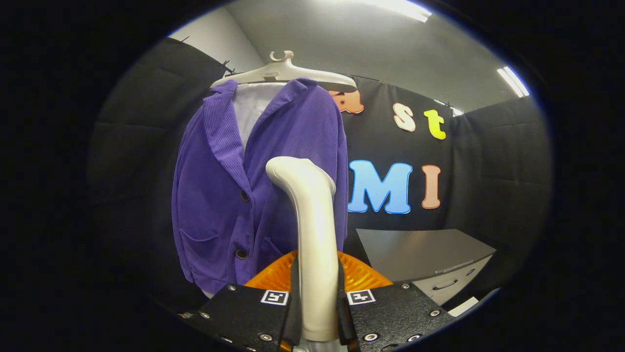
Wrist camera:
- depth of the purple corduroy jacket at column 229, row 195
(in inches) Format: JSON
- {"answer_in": 9}
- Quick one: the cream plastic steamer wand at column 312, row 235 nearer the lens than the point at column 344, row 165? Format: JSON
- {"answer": true}
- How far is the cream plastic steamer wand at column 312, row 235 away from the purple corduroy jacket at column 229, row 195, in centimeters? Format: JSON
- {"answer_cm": 19}
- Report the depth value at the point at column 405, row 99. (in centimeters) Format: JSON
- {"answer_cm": 84}
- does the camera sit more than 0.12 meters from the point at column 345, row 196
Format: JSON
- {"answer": true}
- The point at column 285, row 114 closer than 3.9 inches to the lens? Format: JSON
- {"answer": false}
